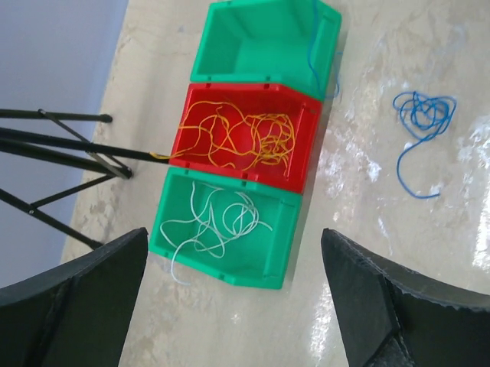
How far to go forward till I'm level with the red bin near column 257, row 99?
[1] 16.2 in
[2] 10.4 in
[2] 10.4 in
Which way should the end effector shift to line up with the red bin, left or right?
[1] right
[2] left
[1] right
